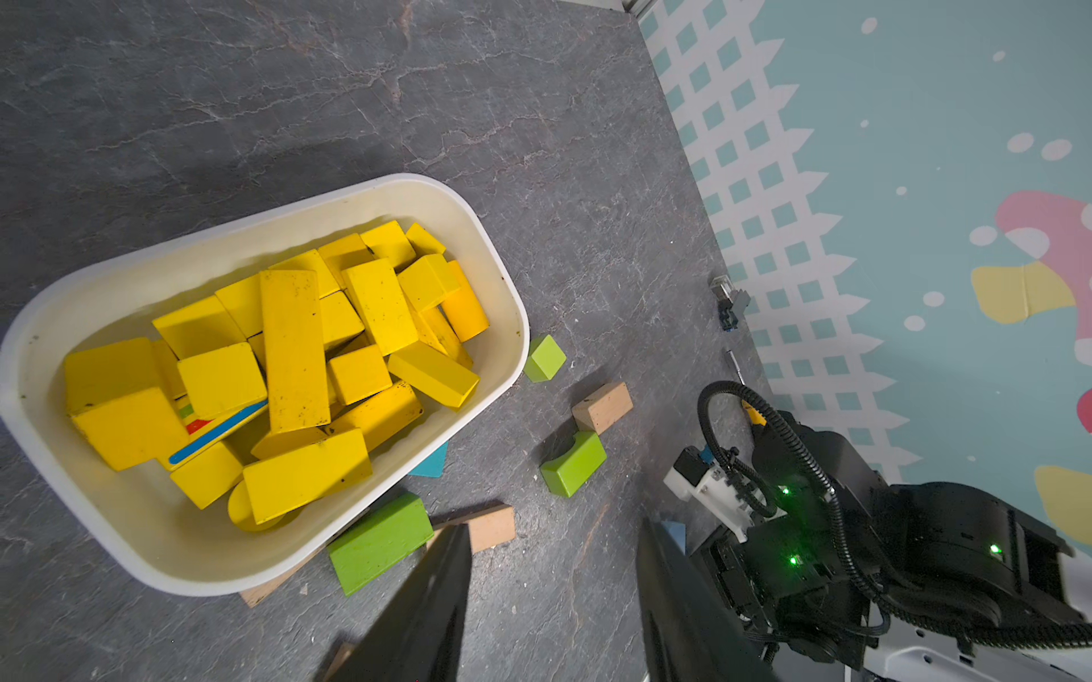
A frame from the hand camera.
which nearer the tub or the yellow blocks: The tub
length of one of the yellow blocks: 91 millimetres
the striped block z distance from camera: 215 millimetres
